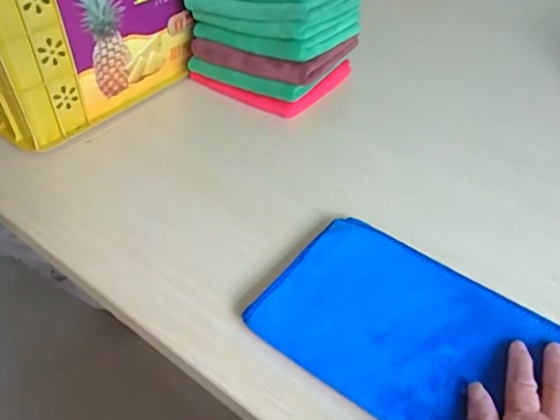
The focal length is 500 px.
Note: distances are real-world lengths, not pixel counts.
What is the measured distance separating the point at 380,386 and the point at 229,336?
13.1 cm

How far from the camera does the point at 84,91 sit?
2.077 ft

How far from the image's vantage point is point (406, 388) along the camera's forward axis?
37.3 centimetres

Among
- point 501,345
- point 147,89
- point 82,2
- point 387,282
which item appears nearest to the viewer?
point 501,345

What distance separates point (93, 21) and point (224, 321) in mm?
406

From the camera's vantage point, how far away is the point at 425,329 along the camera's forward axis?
0.42 metres

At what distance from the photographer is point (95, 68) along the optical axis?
62.4cm

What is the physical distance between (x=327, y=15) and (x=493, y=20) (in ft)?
3.01

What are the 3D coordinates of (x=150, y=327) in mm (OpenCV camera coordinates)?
(-114, 103, 441)

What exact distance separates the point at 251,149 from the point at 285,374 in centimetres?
32.1

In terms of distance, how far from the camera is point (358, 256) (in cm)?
46.8

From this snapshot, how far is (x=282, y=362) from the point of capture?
398mm

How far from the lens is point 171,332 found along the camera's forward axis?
17.18 inches

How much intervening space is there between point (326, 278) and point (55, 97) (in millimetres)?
397

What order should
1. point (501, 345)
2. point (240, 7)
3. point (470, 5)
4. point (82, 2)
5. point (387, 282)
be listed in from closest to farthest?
1. point (501, 345)
2. point (387, 282)
3. point (82, 2)
4. point (240, 7)
5. point (470, 5)

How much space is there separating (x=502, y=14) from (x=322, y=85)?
2.948 feet

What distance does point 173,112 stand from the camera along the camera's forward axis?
2.305ft

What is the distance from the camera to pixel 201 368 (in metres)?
0.41

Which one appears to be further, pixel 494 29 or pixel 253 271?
pixel 494 29

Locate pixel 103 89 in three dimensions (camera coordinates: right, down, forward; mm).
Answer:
(-230, -158, 654)

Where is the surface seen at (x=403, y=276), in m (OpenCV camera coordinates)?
(0.112, 0.060, 0.452)

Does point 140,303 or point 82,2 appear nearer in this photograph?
point 140,303

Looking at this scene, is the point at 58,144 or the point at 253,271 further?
the point at 58,144
